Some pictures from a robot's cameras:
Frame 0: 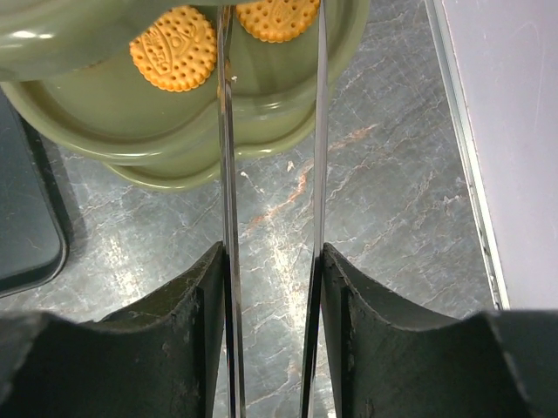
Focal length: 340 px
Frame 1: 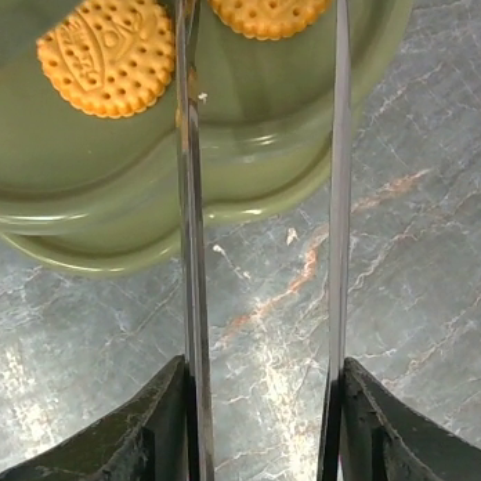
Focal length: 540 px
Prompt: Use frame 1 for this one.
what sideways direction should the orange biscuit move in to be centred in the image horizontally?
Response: right

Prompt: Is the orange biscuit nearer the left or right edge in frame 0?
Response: left

